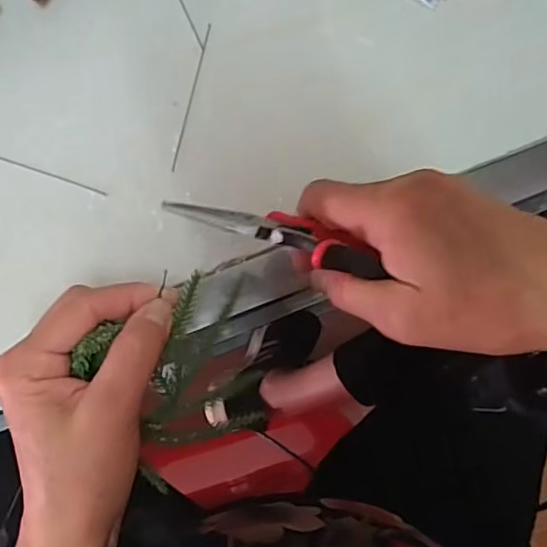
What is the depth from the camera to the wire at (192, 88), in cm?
36.2
